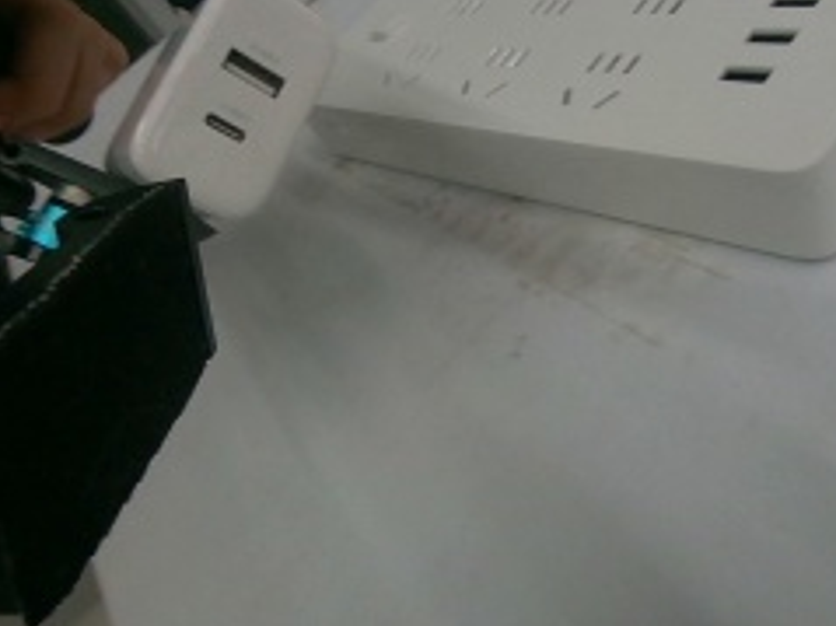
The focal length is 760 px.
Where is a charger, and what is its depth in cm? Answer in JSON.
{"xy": [222, 103], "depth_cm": 14.8}
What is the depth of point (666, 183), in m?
0.183
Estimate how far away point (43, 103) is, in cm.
22.9
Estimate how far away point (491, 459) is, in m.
0.178
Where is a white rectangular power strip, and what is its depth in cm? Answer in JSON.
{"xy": [676, 85], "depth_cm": 18.9}
